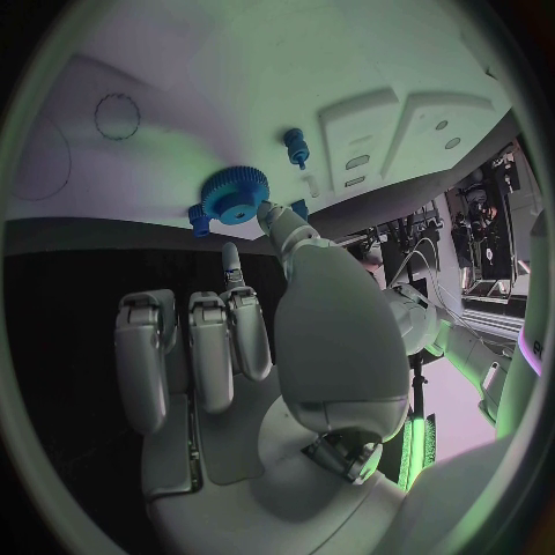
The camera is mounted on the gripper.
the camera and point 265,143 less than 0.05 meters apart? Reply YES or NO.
NO.
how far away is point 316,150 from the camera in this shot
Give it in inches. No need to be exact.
4
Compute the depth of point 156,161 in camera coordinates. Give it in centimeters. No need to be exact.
7
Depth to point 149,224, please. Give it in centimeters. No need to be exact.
13
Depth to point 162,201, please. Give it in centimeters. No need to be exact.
10
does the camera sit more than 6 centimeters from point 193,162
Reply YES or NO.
YES.
